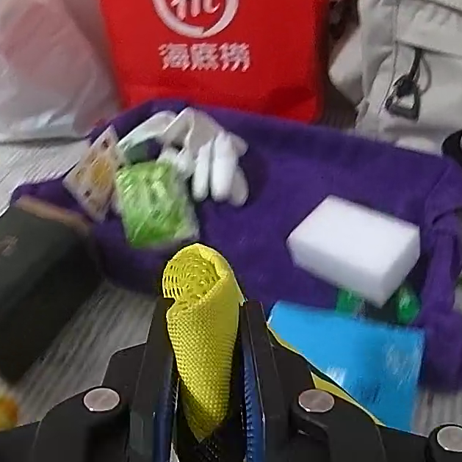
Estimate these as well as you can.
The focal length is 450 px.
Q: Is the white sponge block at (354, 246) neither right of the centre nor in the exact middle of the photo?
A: No
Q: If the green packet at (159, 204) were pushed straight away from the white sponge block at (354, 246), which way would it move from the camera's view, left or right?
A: Left
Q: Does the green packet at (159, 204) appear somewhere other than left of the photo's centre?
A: No
